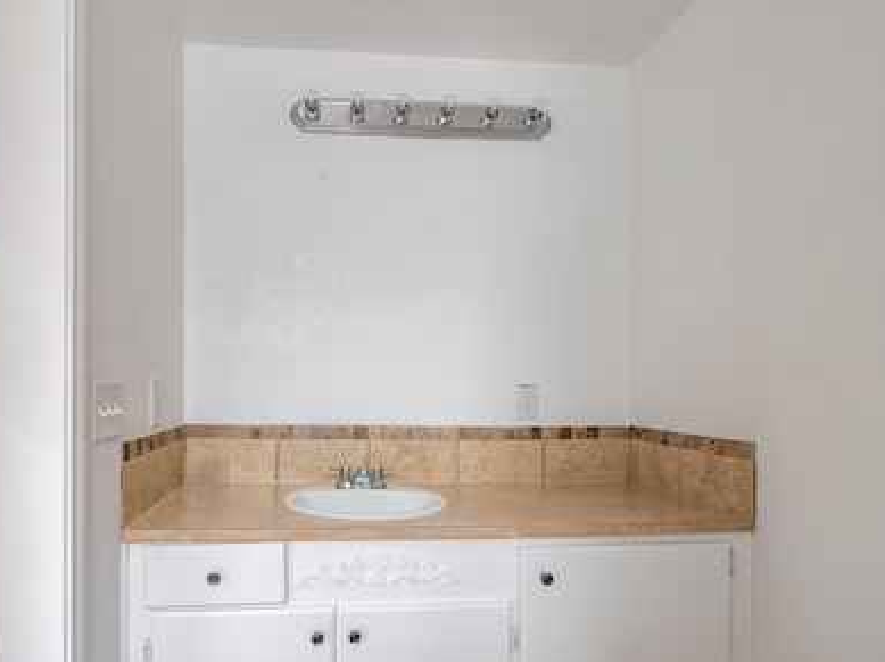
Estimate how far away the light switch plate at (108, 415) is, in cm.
125.4
